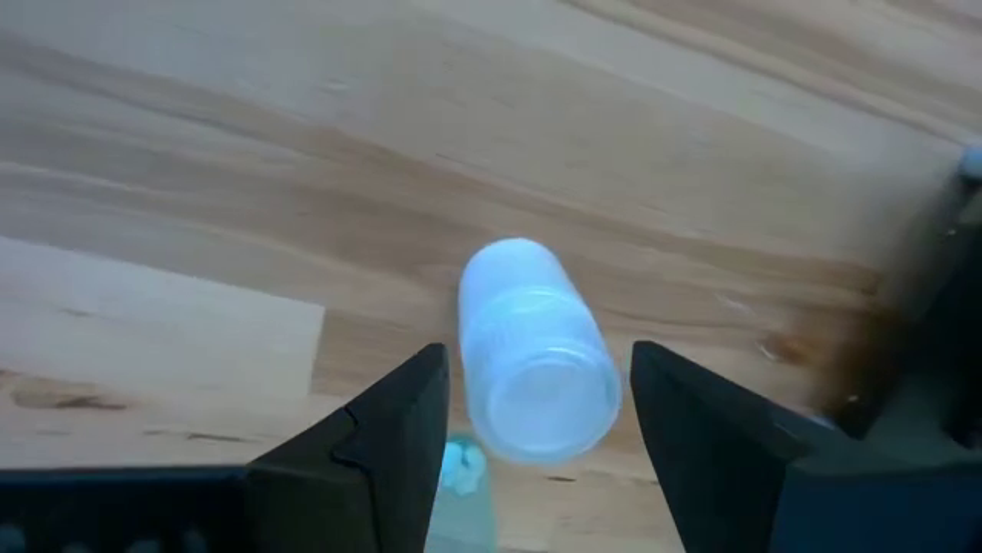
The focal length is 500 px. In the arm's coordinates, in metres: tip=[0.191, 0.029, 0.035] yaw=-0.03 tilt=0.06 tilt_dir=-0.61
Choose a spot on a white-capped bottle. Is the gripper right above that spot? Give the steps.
White-capped bottle: at (531, 352)
Going straight down, the gripper lands at: (551, 362)
Gap right in the picture ≈ -0.005 m
Gap up in the picture ≈ 0.008 m
Picture right, in the arm's axes = (cos(yaw), sin(yaw)) = (cos(-0.03), sin(-0.03)) = (1.000, -0.030)
Picture up, in the arm's axes = (-sin(yaw), cos(yaw)) = (0.030, 1.000)
Move = gap right * picture right + gap up * picture up = -0.005 * (1.000, -0.030) + 0.008 * (0.030, 1.000) = (-0.005, 0.008) m
Goal = tip + move = (0.191, 0.029) + (-0.005, 0.008) = (0.186, 0.037) m
Distance to move = sqrt((-0.005)^2 + 0.008^2) = 0.009 m
Lined up (within 0.02 m)? 0.009 < 0.02, so yes
